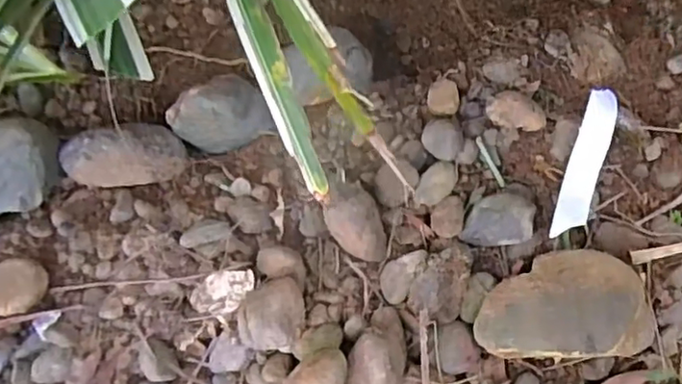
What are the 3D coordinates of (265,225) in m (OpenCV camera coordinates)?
(-0.053, 0.025, 0.491)

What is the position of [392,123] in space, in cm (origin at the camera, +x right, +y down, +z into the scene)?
(4.2, -5.3, 48.2)

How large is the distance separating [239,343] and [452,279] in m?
0.154

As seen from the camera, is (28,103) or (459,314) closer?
(459,314)

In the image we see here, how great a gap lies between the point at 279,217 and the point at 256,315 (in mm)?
80

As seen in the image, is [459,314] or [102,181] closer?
[459,314]

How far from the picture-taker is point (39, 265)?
513 mm

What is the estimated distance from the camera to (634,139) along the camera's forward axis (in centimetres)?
44.0

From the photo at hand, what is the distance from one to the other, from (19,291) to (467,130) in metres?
0.339

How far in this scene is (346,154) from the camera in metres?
0.487

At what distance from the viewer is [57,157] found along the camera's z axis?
515 millimetres

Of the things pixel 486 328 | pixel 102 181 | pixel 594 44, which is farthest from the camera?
pixel 102 181

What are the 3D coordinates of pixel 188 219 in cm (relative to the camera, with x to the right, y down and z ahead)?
(-11.0, 2.1, 50.0)

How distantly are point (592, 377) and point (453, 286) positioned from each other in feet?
0.406

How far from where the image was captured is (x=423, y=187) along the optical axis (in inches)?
17.98

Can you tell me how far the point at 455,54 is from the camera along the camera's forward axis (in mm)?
514

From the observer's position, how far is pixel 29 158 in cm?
50.4

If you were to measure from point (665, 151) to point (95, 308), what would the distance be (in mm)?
434

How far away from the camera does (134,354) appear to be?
0.481 metres

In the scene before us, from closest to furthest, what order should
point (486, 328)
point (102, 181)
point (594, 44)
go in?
point (486, 328), point (594, 44), point (102, 181)

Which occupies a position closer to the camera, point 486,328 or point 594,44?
point 486,328

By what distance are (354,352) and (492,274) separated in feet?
0.368

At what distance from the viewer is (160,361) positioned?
46.9 centimetres
